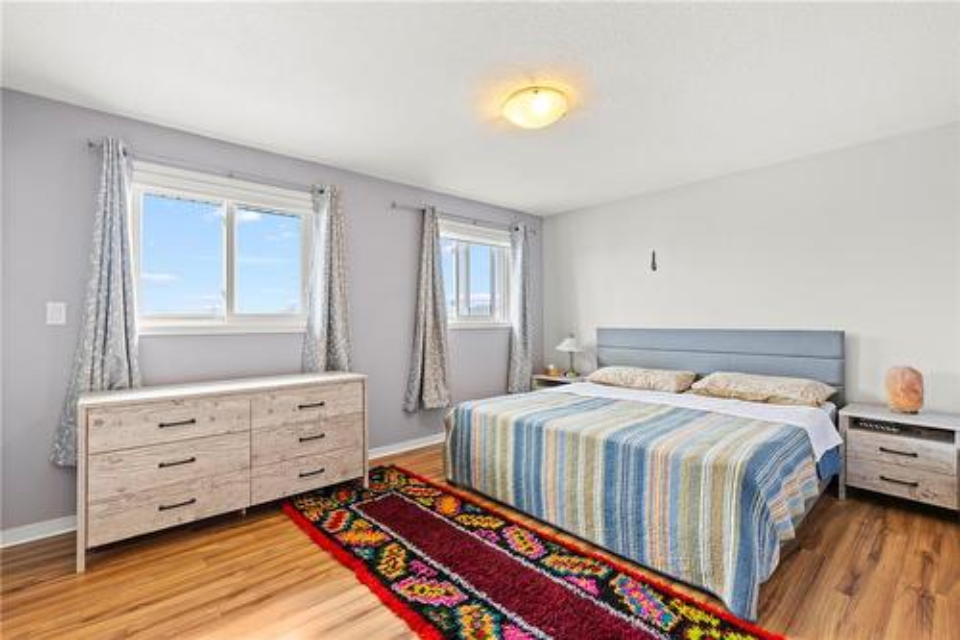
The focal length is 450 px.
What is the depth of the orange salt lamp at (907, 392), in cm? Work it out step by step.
Edges: (905, 365), (905, 413)
Physical size: about 30.1 cm
Size in the image = 413 - 365 = 48 px
Distance from the camera = focal length * physical size / size in the image = 450 * 30.1 / 48 = 282.2 cm
